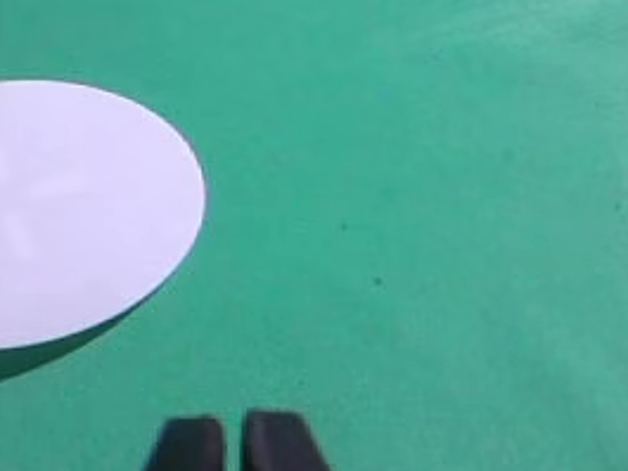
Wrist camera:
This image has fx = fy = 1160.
<question>camera to the plate at column 5, row 216 distance pls</question>
<answer>Roughly 27.5 cm.</answer>
<question>How much farther off is the point at column 603, row 17 than the point at column 167, row 297?</question>
<answer>That's about 6.3 cm.</answer>
<question>What distance separates the point at column 91, row 74 from the camera?</question>
<answer>Roughly 32.7 cm.</answer>
<question>Depth of the point at column 603, row 462 from the viewer?</question>
<answer>Estimated at 22.8 cm.</answer>
<question>Any idea how far the point at column 167, row 297 is from the point at column 522, row 57?</question>
<answer>Estimated: 12.1 cm.</answer>
<question>Let me check the distance from the point at column 603, row 462 to the plate at column 5, row 216.</question>
<answer>Best guess: 14.5 cm.</answer>
<question>distance from the point at column 586, row 48 to the point at column 261, row 216?</question>
<answer>approx 10.3 cm</answer>
<question>Give me the depth of the point at column 261, row 216.</question>
<answer>Estimated at 28.0 cm.</answer>
